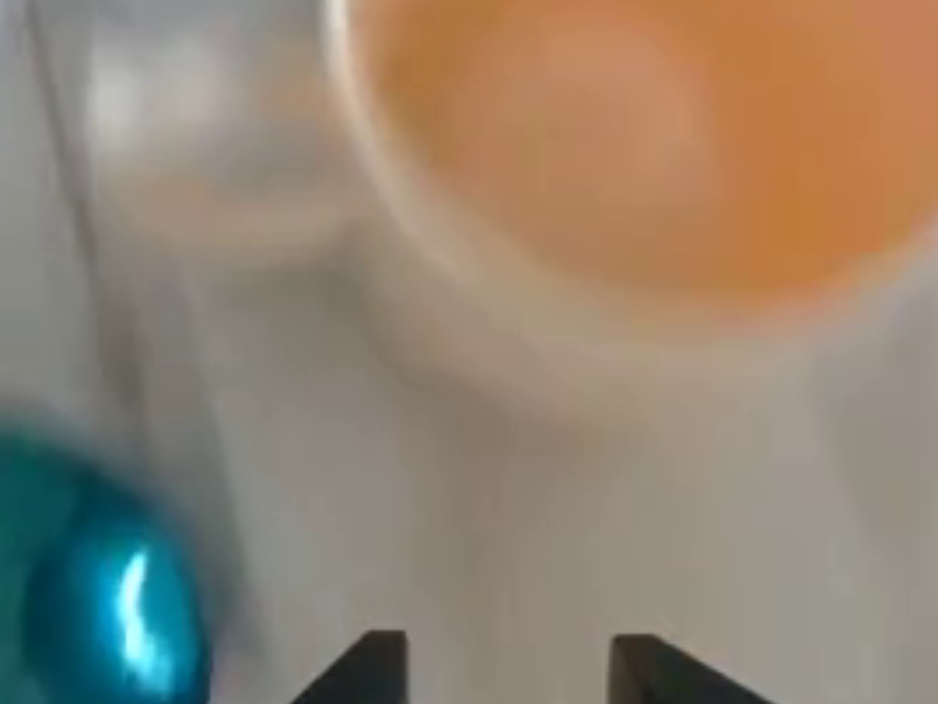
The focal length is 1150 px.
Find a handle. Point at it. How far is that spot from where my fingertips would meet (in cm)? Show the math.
Where the fingertips would meet: at (537, 684), depth ≈ 10.9 cm
Handle: at (211, 134), depth ≈ 22.4 cm
Ahead = object depth - fingertip depth = 22.4 - 10.9 = 11.5 cm
Right of the fingertips ≈ -5.3 cm
Down from the fingertips ≈ -8.8 cm
Straight-line distance = √(ahead² + right² + down²) = √(11.5² + (-5.3)² + (-8.8)²) = 15.4 cm
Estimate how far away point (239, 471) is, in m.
0.22
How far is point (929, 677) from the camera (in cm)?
22.2
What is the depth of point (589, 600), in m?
0.22
